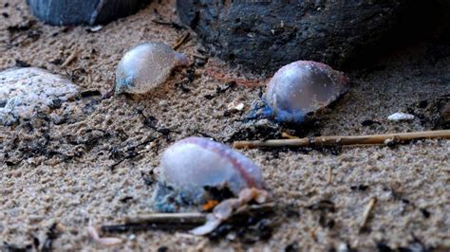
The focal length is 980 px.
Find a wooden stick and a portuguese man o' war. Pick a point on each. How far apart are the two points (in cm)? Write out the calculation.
Wooden stick: at (169, 218), depth ~ 54.4 cm
Portuguese man o' war: at (207, 173), depth ~ 55.0 cm
Gap across the image ~ 3.2 cm
Depth gap = 55.0 - 54.4 = 0.6 cm
Total distance = sqrt(gap across the image**2 + depth gap**2) = sqrt(3.2**2 + 0.6**2) = 3.3 cm
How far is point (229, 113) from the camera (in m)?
0.680
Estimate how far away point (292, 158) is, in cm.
60.6
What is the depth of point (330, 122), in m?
0.655
